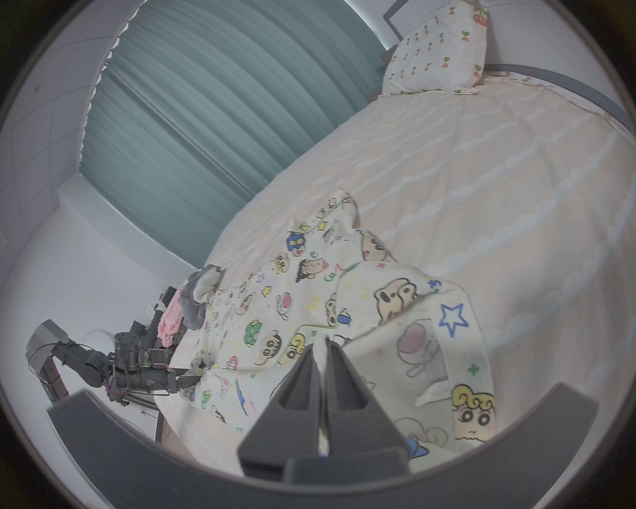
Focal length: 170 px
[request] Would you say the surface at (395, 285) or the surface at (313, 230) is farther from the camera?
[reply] The surface at (313, 230).
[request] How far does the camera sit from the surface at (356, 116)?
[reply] 78cm.
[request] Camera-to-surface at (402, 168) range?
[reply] 26cm.
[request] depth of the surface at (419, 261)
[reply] 16cm.
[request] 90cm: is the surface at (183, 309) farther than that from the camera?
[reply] No.
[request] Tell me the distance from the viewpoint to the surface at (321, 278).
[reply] 24cm.
